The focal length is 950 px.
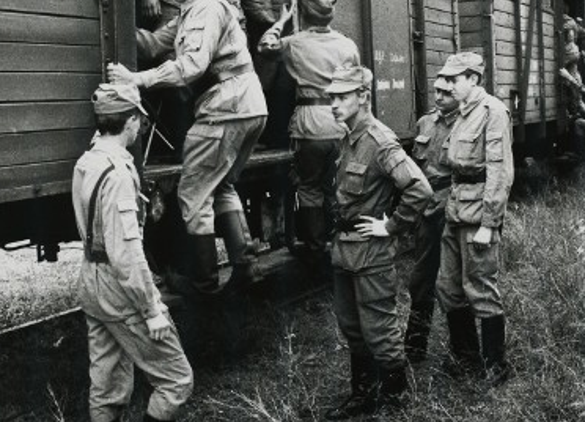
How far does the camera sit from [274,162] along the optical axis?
20.2 feet

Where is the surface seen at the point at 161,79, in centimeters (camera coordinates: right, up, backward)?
(-62, 62, -447)

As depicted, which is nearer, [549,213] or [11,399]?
[11,399]

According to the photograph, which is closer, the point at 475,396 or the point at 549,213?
the point at 475,396

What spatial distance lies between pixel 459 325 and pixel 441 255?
1.50 feet

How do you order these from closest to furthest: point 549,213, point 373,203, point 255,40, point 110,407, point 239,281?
point 110,407 < point 373,203 < point 239,281 < point 255,40 < point 549,213

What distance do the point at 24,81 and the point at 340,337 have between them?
286 centimetres

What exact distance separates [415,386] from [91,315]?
1.96 metres

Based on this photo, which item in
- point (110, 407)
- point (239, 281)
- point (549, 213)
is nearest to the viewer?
point (110, 407)

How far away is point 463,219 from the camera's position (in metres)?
5.06

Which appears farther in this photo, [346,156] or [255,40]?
[255,40]

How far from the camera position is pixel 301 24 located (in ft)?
20.5

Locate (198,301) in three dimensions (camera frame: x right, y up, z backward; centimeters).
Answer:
(-61, -59, -625)

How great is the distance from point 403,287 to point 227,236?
2.38m

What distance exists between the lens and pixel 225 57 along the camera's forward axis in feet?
16.3

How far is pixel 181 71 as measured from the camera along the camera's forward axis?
15.1 feet

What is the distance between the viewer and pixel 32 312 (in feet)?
22.9

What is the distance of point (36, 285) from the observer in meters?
7.87

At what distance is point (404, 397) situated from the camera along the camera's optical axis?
188 inches

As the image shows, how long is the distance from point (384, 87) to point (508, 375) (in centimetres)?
287

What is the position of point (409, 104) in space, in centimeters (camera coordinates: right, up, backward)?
(98, 89, -789)

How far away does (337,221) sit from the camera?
15.6 ft

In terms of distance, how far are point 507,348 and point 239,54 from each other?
228 cm
